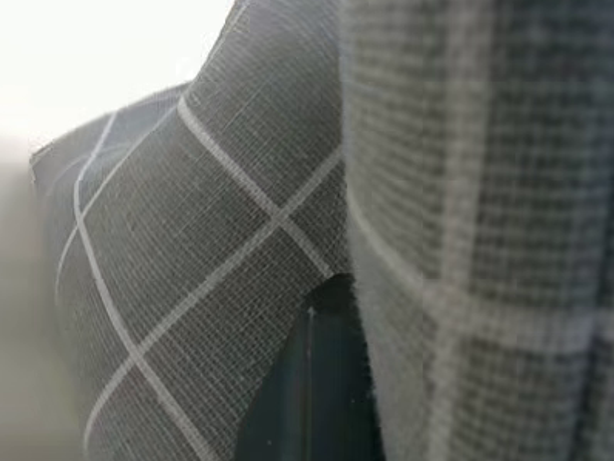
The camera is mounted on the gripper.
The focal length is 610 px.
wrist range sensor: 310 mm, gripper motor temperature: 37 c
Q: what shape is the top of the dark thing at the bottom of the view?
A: it's rounded, like a narrow arch.
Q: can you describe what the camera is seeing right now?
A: the view is mostly filled by cloth with a pale check pattern, very close to the camera and folded or draped. a dark, smooth shape shows near the bottom centre, and there's a bright, washed-out area at the upper left. the right side is especially blurry.
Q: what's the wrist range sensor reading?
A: 310 mm
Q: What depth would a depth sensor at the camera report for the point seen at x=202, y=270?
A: Roughly 10.3 cm from the viewpoint.
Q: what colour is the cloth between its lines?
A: it's grey.
